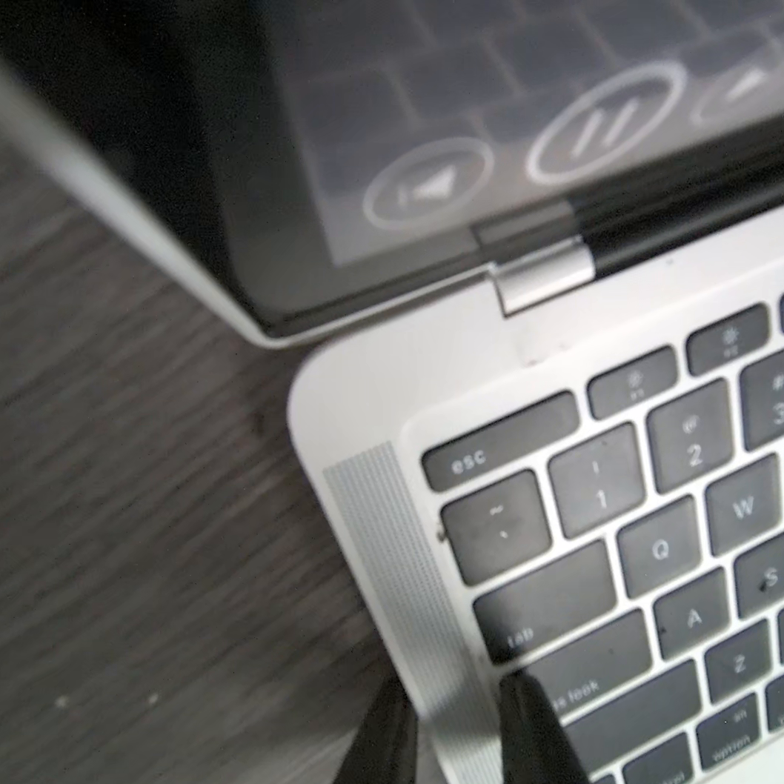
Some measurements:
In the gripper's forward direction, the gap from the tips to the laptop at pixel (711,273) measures 1.8 centimeters.
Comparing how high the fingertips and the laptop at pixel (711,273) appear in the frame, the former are lower.
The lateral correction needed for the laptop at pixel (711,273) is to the right.
